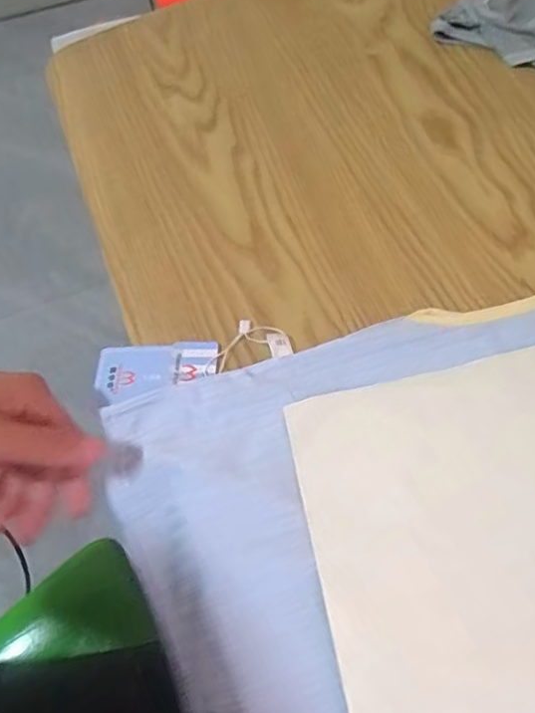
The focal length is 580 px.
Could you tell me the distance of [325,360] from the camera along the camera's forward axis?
36.6 cm

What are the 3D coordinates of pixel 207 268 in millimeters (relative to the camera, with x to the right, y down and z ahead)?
(-41, -63, 411)

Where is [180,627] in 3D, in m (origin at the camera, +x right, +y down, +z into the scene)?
(-0.050, 0.160, 0.351)

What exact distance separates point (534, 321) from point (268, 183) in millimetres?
222

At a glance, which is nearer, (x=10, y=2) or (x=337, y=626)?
(x=337, y=626)

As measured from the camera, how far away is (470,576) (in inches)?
12.07

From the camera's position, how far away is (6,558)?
3.586ft

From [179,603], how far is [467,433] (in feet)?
0.645

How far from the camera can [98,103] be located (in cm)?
50.3

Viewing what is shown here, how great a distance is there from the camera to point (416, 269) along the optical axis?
399mm

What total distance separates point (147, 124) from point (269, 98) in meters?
0.106

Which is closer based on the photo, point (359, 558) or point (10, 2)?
point (359, 558)

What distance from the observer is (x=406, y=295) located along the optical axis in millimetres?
388

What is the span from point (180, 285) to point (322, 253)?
10.3 centimetres

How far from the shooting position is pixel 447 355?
1.174 feet

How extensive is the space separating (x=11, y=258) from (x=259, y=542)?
1.329m

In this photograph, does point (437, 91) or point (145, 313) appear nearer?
point (145, 313)

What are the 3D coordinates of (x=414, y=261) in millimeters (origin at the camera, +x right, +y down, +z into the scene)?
(107, -68, 403)

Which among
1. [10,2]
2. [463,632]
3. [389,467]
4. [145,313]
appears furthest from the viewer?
[10,2]

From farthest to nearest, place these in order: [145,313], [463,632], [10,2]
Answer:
[10,2] > [145,313] > [463,632]

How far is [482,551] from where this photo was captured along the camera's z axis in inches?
12.31

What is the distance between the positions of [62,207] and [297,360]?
125.1 cm

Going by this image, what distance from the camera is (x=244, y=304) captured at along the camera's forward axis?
0.398 metres
